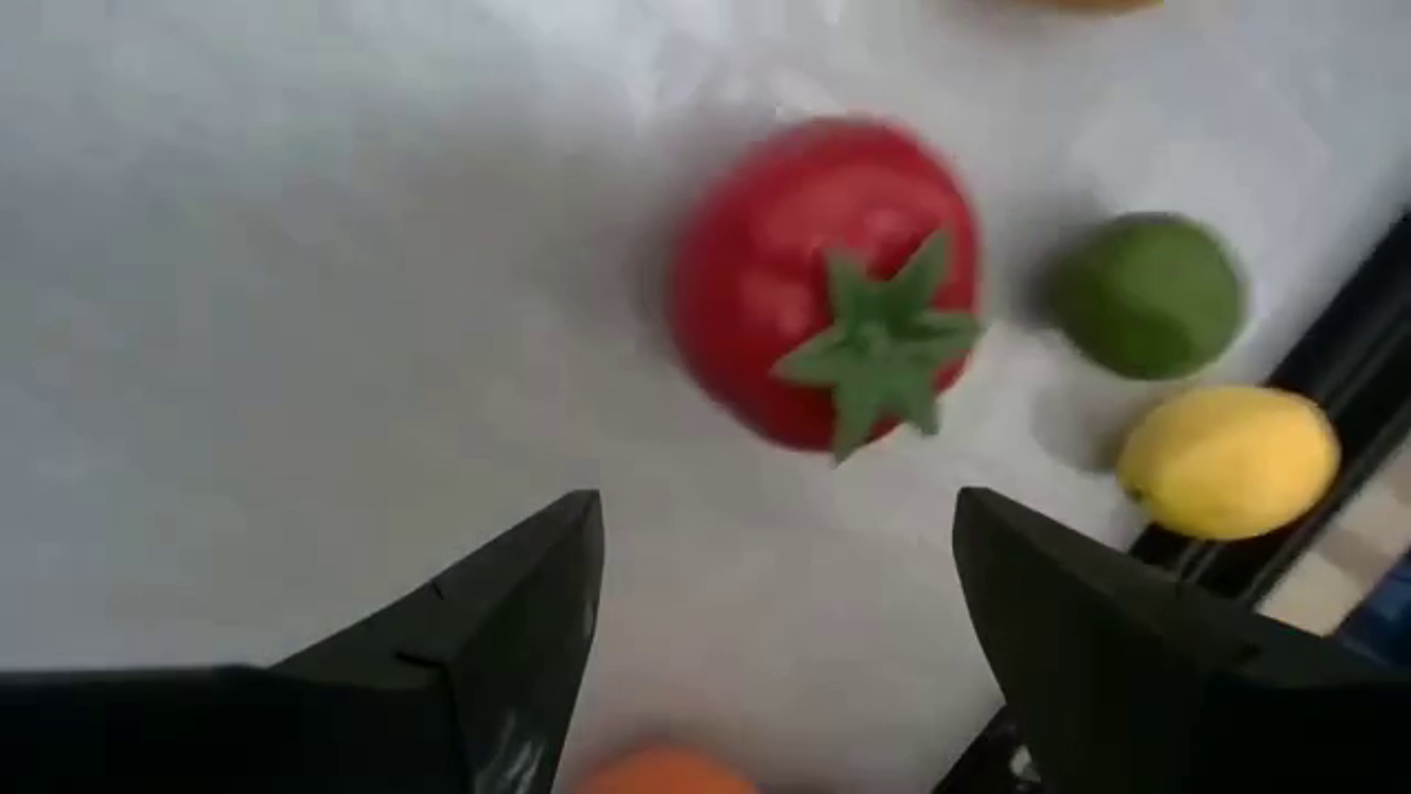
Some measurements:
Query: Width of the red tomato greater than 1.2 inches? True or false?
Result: true
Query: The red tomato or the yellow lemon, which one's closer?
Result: the red tomato
